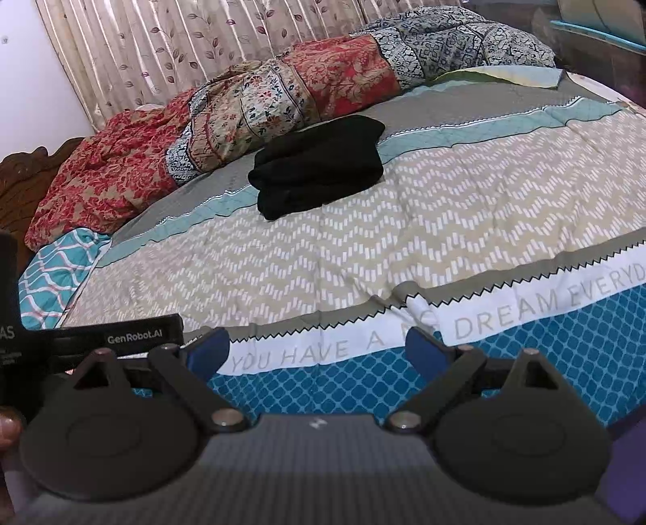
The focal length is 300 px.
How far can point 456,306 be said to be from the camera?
0.764 feet

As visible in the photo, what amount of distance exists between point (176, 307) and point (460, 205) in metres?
0.395

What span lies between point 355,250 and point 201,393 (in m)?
0.292

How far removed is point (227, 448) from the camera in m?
0.047

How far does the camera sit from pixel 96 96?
1.117 meters

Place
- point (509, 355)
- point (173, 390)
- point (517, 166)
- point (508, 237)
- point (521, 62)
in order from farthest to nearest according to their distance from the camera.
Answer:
1. point (521, 62)
2. point (517, 166)
3. point (508, 237)
4. point (509, 355)
5. point (173, 390)

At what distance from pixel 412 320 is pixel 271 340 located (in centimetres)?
14.0

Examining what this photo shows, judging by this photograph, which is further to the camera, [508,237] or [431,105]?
[431,105]

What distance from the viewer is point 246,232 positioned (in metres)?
0.471

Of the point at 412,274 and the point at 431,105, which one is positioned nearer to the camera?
the point at 412,274

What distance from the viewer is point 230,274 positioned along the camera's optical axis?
0.407m

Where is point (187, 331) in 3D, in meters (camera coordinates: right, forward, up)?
(-0.164, 0.352, -0.092)

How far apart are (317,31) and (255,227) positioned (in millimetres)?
1157

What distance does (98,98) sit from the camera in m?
1.128

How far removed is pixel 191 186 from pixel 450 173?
0.641m

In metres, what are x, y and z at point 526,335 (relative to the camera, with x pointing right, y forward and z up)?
(0.160, 0.181, -0.058)

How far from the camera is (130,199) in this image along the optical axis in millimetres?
773

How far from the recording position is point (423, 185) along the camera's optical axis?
1.202 ft

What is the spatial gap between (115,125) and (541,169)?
56.53 inches

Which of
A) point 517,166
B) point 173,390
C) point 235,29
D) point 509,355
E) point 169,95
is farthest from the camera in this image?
point 169,95

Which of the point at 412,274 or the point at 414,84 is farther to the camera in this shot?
the point at 414,84

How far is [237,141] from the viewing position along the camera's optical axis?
0.715m

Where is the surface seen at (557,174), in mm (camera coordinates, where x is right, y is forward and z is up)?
(310, 282, 108)
